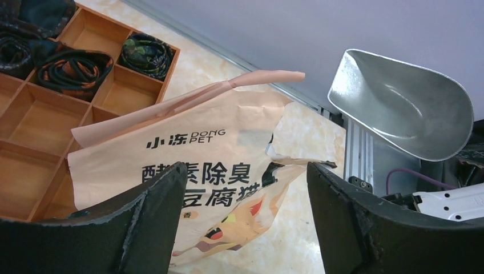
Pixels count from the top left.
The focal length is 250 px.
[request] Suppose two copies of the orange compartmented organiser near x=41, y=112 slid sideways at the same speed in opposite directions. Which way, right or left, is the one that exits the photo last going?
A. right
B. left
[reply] A. right
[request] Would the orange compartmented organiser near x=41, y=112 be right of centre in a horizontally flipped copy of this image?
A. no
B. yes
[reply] B. yes
